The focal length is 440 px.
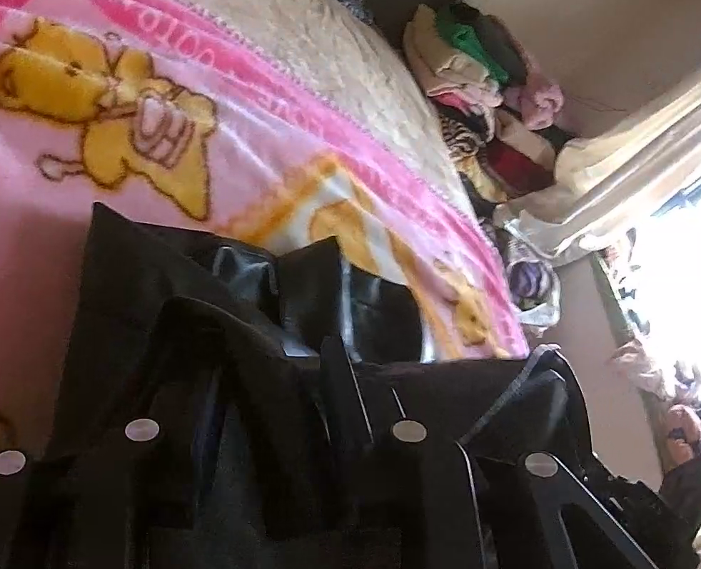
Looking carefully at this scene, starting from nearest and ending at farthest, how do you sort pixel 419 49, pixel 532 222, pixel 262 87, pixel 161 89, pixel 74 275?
pixel 74 275 → pixel 161 89 → pixel 262 87 → pixel 419 49 → pixel 532 222

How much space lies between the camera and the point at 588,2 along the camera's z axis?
6.353 ft

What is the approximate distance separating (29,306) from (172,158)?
0.596 ft

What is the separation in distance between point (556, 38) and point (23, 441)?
286.9 centimetres

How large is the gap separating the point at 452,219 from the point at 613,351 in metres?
1.389

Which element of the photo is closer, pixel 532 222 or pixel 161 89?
pixel 161 89

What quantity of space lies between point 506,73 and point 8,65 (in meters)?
1.856

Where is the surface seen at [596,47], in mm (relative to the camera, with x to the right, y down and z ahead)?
(1647, -1414, 2184)

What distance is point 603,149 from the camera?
1797 millimetres

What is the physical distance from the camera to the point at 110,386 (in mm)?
169

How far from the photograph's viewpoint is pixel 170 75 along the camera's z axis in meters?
0.361

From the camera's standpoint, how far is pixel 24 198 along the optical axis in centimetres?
19.6

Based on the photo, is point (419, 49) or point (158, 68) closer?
point (158, 68)

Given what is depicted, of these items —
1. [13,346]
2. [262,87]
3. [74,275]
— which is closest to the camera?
[13,346]

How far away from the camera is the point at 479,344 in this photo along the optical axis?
2.069 feet

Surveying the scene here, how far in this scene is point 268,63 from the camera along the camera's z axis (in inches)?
22.31

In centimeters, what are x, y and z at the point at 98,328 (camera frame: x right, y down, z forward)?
(-11.5, 2.3, 17.9)

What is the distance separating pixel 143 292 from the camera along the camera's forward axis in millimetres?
197

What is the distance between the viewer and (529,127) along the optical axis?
174.8 centimetres

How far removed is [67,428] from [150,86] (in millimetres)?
311

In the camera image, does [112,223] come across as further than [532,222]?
No

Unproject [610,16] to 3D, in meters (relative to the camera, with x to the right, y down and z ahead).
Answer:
(1.720, -1.557, 2.007)

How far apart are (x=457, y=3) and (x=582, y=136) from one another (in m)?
0.874
